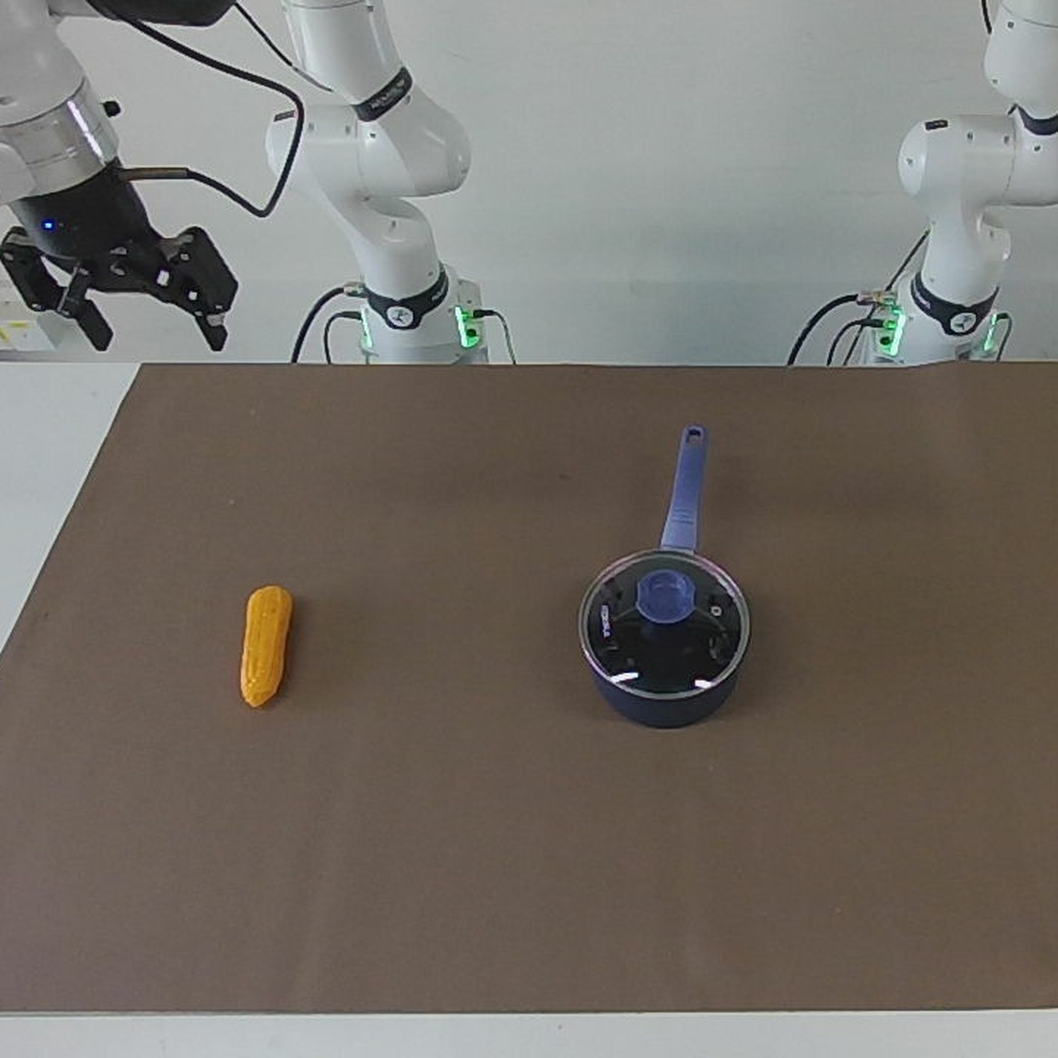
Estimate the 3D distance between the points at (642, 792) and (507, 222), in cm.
128.3
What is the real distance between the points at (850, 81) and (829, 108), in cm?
5.7
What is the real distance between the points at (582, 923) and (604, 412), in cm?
63.6
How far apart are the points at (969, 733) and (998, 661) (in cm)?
9.5
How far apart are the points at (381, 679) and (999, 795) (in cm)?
64.5
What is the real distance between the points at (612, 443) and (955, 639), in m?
0.484
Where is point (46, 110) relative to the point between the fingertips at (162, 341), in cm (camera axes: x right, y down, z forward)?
3.9, -9.5, -19.3
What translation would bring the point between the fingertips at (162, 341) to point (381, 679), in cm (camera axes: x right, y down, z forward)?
10.2, 31.0, 23.6
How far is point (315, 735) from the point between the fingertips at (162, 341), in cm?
41.3
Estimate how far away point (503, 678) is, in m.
0.964
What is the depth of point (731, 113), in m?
1.621
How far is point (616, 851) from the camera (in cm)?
85.7
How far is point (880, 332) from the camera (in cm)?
144.1
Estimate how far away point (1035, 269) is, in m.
1.912
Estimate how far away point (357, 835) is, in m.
0.860
